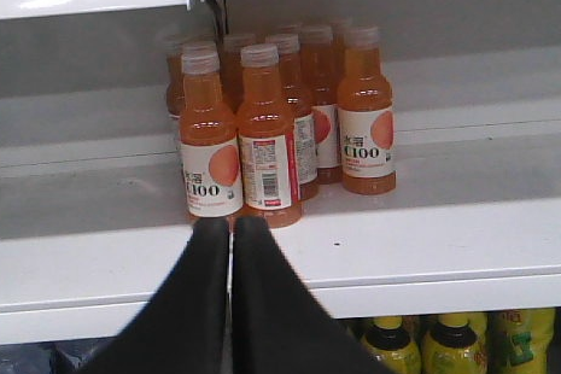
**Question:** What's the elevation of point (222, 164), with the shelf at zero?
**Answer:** It's 8 centimetres up.

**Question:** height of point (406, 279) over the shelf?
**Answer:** It's 0 centimetres up.

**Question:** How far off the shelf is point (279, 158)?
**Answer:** Its height is 8 centimetres.

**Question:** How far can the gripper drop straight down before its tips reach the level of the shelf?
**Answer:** I'd estimate 25 centimetres.

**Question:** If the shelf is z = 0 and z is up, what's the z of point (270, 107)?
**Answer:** It's 13 centimetres up.

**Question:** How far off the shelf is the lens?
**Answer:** It's 31 centimetres up.

